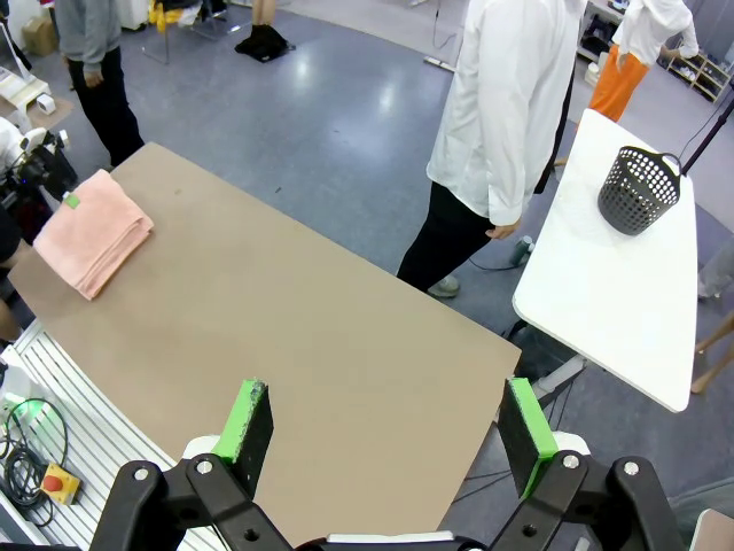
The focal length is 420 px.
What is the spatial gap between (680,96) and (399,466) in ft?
19.116

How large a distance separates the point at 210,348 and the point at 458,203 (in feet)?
2.253

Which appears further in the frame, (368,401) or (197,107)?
(197,107)

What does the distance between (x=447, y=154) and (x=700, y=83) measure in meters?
6.467

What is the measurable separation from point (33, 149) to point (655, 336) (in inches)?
64.46

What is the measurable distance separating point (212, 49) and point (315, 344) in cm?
320.6

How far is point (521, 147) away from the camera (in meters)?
0.780

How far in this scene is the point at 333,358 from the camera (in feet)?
2.690

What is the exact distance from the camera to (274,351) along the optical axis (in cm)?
81.4

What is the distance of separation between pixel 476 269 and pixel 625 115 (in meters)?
2.700

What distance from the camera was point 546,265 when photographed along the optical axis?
101.6cm

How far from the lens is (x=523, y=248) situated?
2.085 m

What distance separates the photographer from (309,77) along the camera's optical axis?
110.08 inches

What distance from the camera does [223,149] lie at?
2318mm

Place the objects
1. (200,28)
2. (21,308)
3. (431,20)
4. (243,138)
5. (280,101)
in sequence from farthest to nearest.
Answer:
1. (431,20)
2. (200,28)
3. (280,101)
4. (243,138)
5. (21,308)

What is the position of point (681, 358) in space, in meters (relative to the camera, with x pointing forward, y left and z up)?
(0.913, -0.876, -0.215)

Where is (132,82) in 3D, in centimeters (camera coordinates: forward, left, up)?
(265.3, 189.6, 159.8)

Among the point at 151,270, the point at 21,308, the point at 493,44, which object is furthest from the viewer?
the point at 21,308

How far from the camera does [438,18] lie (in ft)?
12.097

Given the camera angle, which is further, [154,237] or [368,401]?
[154,237]

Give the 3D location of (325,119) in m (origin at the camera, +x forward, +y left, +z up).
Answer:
(2.543, 0.290, 1.054)

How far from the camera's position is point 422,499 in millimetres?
692

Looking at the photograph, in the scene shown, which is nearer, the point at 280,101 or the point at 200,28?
the point at 280,101
